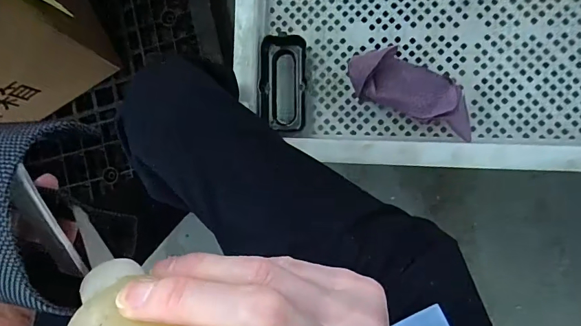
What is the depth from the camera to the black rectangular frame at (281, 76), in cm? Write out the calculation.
Edges: (282, 33), (281, 131)
Real span across the line of sight ≈ 11.2 cm
Apparent span = √((282 − 281)² + (131 − 33)²) = 98 px
Focal length ≈ 420 px
Distance from the camera = focal length × real span / apparent span = 420 × 11.2 / 98 = 48.0 cm
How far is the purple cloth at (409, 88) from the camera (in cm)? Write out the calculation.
Edges: (347, 64), (467, 108)
Real span across the line of sight ≈ 13.8 cm
Apparent span = √((467 − 347)² + (108 − 64)²) = 128 px
Distance from the camera = focal length × real span / apparent span = 420 × 13.8 / 128 = 45.3 cm
